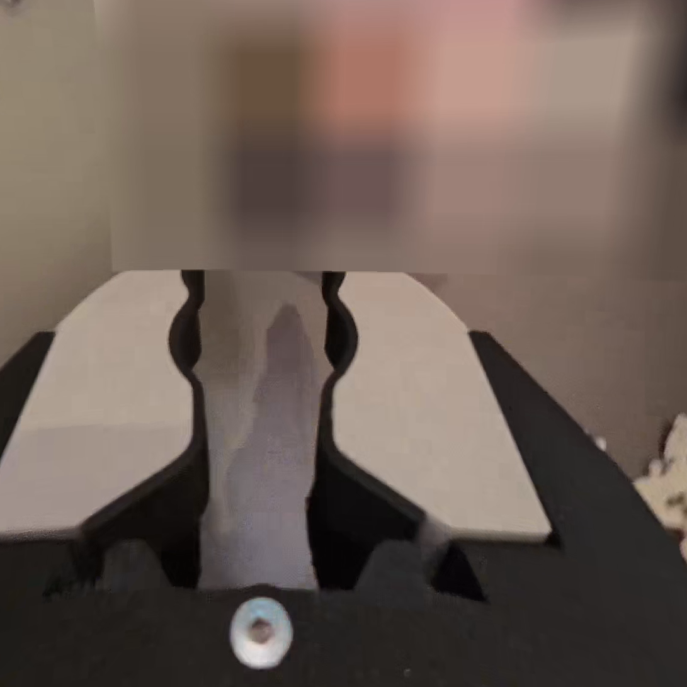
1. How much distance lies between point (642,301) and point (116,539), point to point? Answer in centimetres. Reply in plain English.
It's about 27.6cm.
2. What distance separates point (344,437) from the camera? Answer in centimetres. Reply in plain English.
7.6cm from the camera.
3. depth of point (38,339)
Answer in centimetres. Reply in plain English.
Somewhere near 8.5cm.
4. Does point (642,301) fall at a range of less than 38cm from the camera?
Yes.
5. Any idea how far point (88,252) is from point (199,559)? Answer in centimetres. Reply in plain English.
Estimated: 11.0cm.
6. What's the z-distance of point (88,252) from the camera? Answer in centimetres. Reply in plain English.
That's 15.5cm.
